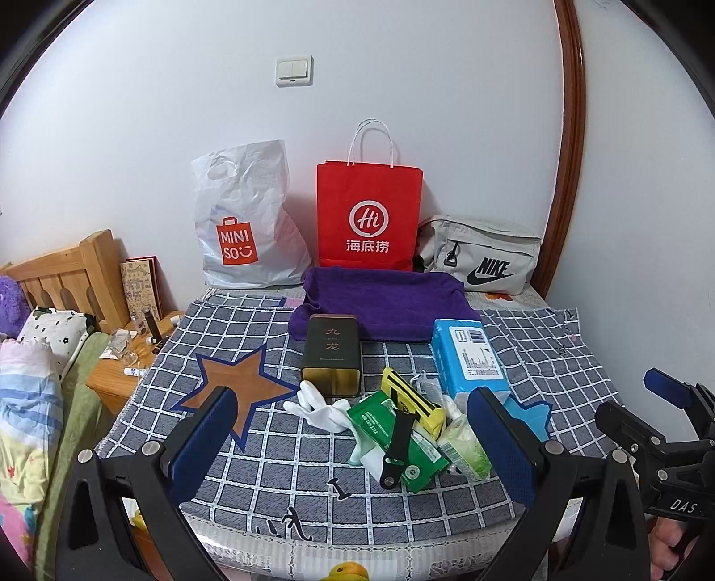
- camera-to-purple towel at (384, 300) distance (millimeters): 597
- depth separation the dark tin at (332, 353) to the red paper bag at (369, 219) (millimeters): 213
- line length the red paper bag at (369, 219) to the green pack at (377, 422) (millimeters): 437
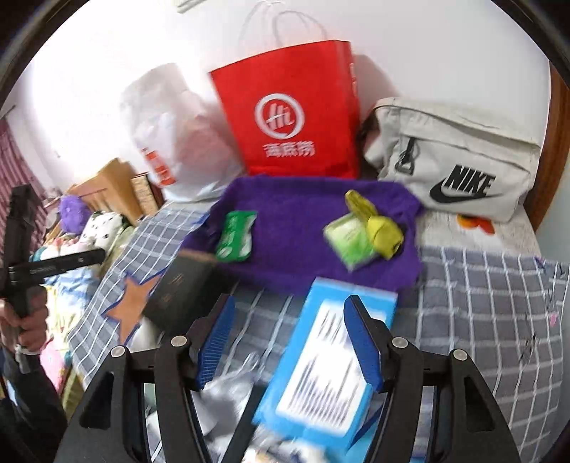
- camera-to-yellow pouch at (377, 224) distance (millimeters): 233
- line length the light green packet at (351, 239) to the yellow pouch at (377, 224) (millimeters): 58
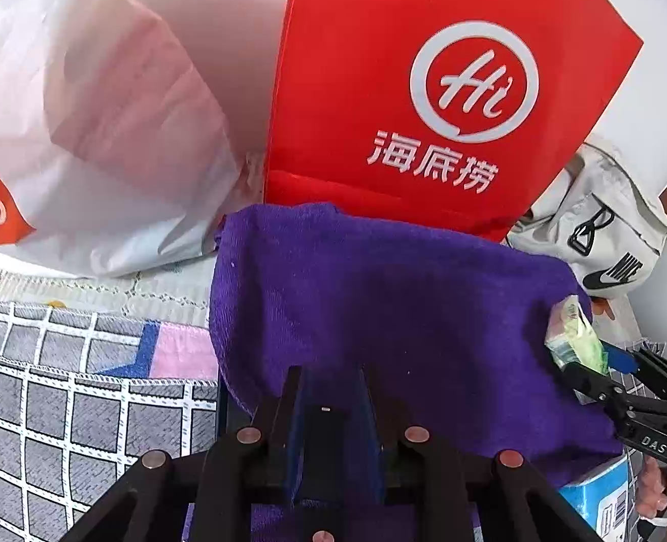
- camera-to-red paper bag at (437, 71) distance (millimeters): 143
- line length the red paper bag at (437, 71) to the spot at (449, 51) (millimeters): 15
